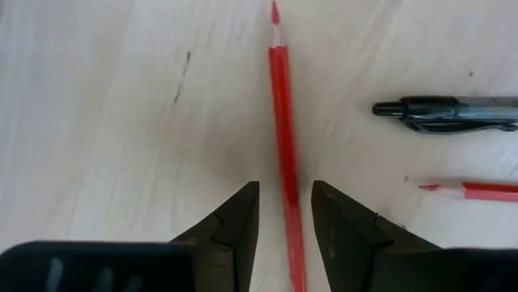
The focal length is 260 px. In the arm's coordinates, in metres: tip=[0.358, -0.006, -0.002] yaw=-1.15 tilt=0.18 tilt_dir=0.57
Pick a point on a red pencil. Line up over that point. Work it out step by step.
Red pencil: pixel (279, 65)
Spot straight below the gripper: (285, 193)
Gap right in the picture ≈ -0.003 m
Gap up in the picture ≈ 0.052 m
Picture right, in the arm's axes = (cos(yaw), sin(yaw)) = (cos(-1.15), sin(-1.15)) = (0.408, -0.913)
Picture up, in the arm's axes = (-sin(yaw), cos(yaw)) = (0.913, 0.408)
Move = gap right × picture right + gap up × picture up = -0.003 × (0.408, -0.913) + 0.052 × (0.913, 0.408) = (0.046, 0.024) m
Target = tip + move = (0.358, -0.006) + (0.046, 0.024) = (0.404, 0.018) m
Distance to move = √(0.046² + 0.024²) = 0.052 m
Lined up to begin with (within 0.02 m)? 0.052 ≥ 0.02, so no
